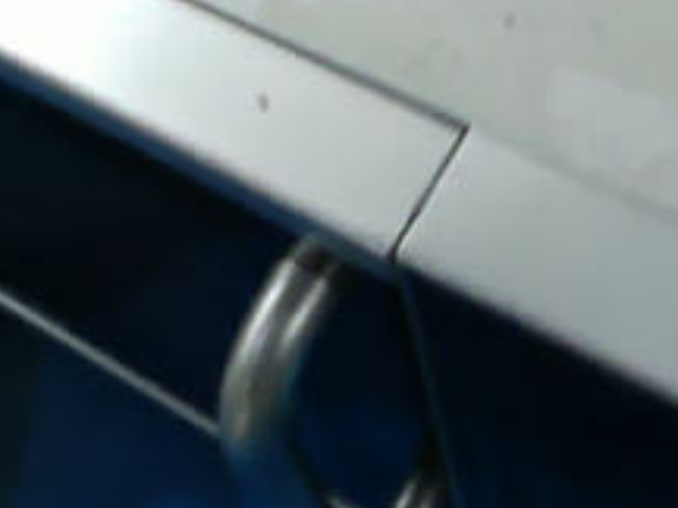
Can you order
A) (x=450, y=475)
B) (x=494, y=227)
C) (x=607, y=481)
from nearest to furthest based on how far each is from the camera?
1. (x=494, y=227)
2. (x=607, y=481)
3. (x=450, y=475)

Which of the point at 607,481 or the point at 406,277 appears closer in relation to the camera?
the point at 406,277

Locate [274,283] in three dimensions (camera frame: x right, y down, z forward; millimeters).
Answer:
(-11, 5, 248)

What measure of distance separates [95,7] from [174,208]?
0.04 metres

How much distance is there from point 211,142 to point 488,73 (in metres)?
0.04

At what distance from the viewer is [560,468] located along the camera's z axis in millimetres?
252

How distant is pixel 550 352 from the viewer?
0.20 m

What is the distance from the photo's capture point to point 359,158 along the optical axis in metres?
0.22

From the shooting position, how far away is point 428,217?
0.21m

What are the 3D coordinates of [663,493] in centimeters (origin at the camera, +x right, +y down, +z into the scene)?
(5.2, 3.8, 23.0)

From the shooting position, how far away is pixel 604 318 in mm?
199

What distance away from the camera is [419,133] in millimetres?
216

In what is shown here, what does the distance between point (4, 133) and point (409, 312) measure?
0.10 meters

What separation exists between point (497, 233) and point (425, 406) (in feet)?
0.27

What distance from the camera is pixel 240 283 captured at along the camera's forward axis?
0.28 meters

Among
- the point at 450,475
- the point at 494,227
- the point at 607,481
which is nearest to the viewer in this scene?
the point at 494,227

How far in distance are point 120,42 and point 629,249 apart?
9.0 centimetres

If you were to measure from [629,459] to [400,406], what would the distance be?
0.269 feet

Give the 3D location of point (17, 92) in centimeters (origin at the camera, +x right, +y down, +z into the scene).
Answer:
(-5.7, -2.8, 24.7)

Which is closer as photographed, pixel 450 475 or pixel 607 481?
pixel 607 481

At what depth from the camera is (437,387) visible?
0.25 metres

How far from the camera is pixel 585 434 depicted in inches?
8.92
